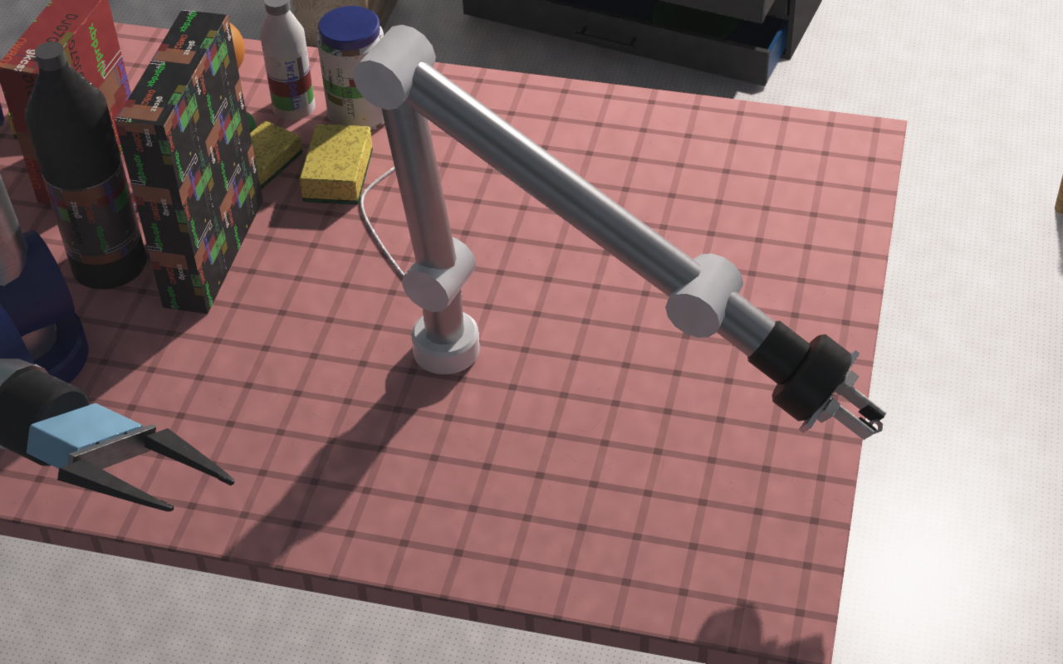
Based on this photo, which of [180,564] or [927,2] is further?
[927,2]

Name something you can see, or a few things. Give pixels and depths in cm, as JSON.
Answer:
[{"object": "sponge", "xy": [336, 164], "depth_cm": 211.8}, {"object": "bottle", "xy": [286, 62], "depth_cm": 217.4}]

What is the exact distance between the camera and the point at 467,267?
1.855 metres

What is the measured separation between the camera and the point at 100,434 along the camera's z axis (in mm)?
1463

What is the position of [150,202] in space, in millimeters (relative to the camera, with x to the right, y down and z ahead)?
(-411, -139, 1888)

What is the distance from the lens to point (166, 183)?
1861 millimetres

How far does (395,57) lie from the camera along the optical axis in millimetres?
1648

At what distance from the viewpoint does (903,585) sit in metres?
2.740

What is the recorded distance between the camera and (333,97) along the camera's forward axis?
2.181 metres

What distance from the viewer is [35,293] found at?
1847mm

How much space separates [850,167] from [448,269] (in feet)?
1.925

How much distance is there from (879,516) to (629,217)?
4.294 feet

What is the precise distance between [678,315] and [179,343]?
1.988ft

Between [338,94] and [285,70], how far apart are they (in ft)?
0.246

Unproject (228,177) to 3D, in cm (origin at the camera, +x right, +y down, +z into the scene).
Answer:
(-34.7, -17.7, 200.6)

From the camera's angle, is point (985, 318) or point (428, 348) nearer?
point (428, 348)

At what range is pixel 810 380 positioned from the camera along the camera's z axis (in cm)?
166.5

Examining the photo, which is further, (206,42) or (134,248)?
(134,248)
